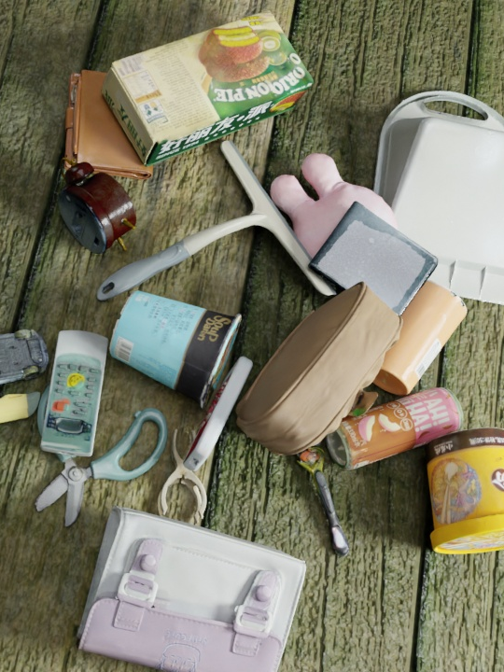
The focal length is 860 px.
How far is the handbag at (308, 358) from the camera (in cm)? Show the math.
Opposite edges: (378, 297), (261, 445)
Physical size: about 20.3 cm
Size in the image = sqrt((378 - 261)^2 + (445 - 297)^2) = 189 px
Depth = focal length * physical size / size in the image = 860 * 20.3 / 189 = 92.4 cm
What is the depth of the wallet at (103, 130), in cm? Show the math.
Opposite edges: (82, 70), (136, 179)
Physical size: about 14.7 cm
Size in the image = sqrt((136 - 82)^2 + (179 - 70)^2) = 122 px
Depth = focal length * physical size / size in the image = 860 * 14.7 / 122 = 103.6 cm
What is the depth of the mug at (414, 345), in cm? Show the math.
Opposite edges: (450, 291), (381, 389)
Physical size: about 13.9 cm
Size in the image = sqrt((450 - 381)^2 + (389 - 291)^2) = 120 px
Depth = focal length * physical size / size in the image = 860 * 13.9 / 120 = 99.6 cm
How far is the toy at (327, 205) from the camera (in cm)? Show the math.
Opposite edges: (270, 185), (397, 224)
Physical size: about 15.9 cm
Size in the image = sqrt((397 - 270)^2 + (224 - 185)^2) = 133 px
Depth = focal length * physical size / size in the image = 860 * 15.9 / 133 = 102.8 cm
